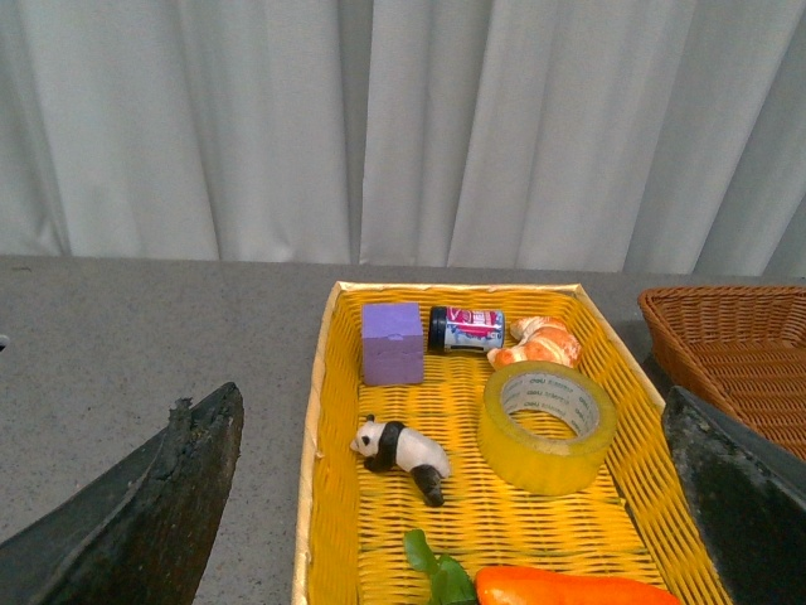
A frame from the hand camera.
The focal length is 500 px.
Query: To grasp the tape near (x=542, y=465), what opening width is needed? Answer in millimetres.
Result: 99mm or so.
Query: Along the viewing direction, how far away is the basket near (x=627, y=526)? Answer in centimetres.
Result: I'd estimate 38.2cm.
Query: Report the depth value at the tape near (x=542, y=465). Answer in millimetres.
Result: About 384mm from the camera.
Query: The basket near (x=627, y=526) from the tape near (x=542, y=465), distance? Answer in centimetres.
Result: That's roughly 8.1cm.
